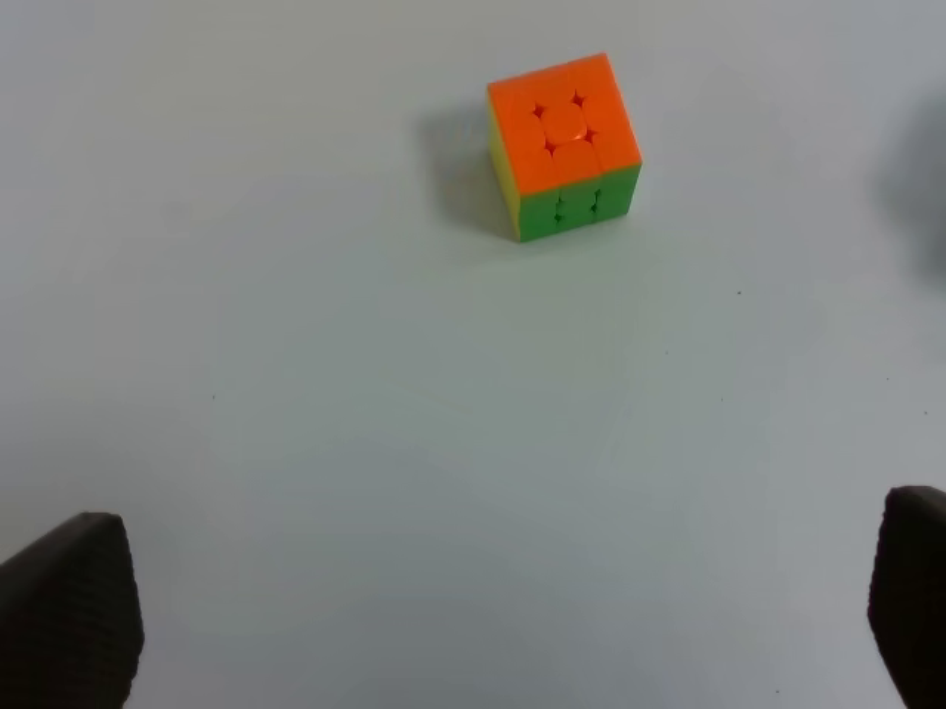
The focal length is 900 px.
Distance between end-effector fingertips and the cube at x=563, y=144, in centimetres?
28.6
